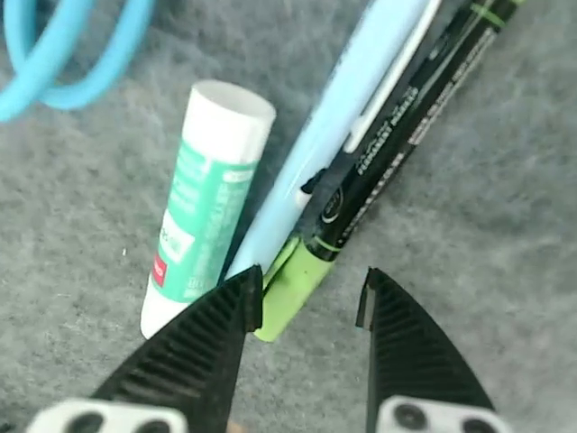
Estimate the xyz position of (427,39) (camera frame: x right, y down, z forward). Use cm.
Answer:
(3.4, -4.1, 9.7)

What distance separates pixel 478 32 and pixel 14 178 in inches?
5.14

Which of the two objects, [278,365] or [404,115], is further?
[278,365]

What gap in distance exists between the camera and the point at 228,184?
0.339 ft

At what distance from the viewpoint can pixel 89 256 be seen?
13.6cm

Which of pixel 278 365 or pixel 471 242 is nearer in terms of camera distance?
pixel 471 242

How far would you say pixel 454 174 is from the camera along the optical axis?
0.370ft

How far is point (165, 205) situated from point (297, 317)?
6.0cm

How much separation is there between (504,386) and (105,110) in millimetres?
168

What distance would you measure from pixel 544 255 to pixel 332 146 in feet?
0.246

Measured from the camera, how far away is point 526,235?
0.121 m

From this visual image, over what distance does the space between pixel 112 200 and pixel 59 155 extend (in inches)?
0.74

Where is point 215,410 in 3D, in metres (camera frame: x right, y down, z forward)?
(-0.014, 0.041, 0.085)

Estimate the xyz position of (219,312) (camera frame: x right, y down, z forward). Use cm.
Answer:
(-1.7, 2.6, 10.6)

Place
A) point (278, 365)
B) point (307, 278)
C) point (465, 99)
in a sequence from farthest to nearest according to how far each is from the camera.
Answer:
point (278, 365)
point (307, 278)
point (465, 99)

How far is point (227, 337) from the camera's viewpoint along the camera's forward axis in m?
0.099

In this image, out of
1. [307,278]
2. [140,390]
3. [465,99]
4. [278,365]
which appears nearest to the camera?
[140,390]

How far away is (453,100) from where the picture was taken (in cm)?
10.3

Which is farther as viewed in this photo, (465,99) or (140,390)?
(465,99)

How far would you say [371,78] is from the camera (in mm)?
97

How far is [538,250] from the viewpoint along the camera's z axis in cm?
12.4

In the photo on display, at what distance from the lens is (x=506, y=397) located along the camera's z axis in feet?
0.522

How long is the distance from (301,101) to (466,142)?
0.045 meters
